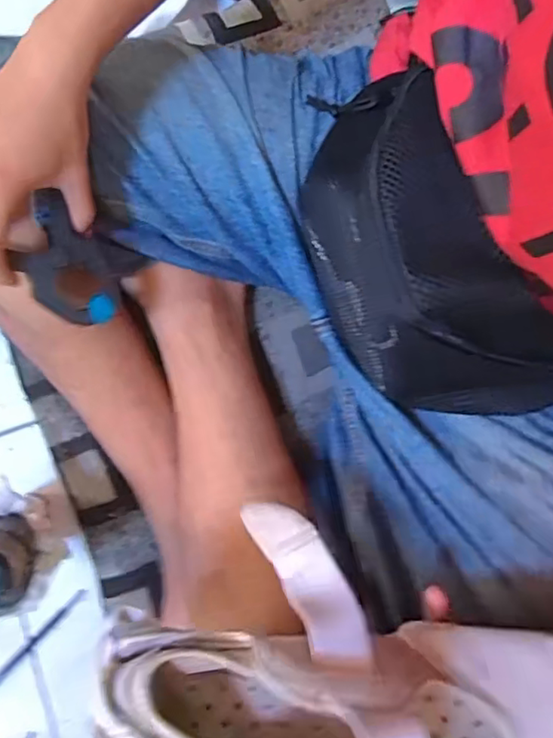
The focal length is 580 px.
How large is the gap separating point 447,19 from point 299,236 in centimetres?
16.2

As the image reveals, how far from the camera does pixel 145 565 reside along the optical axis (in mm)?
502

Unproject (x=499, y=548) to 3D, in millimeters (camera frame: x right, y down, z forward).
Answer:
(126, 99, 429)

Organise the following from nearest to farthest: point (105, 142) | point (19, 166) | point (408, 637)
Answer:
point (19, 166)
point (408, 637)
point (105, 142)

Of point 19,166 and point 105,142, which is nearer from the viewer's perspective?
point 19,166

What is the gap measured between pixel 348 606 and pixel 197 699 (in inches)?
3.75

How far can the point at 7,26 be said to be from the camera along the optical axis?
1.710 feet

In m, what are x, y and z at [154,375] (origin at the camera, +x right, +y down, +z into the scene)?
(-0.106, -0.001, 0.468)

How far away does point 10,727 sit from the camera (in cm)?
50.9

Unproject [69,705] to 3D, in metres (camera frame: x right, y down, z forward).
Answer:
(-0.184, 0.268, 0.518)

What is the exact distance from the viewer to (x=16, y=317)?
419mm

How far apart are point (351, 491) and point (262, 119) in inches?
10.83

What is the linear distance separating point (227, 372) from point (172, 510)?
0.377 feet

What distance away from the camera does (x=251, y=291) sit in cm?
51.0

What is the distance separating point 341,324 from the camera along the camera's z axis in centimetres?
43.1

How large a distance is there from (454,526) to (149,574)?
238mm

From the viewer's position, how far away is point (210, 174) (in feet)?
1.34

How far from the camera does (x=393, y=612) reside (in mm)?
405

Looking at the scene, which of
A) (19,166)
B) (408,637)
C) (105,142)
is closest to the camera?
(19,166)

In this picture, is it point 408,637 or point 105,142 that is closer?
point 408,637

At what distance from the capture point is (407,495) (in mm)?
435

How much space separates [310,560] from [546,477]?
182 mm
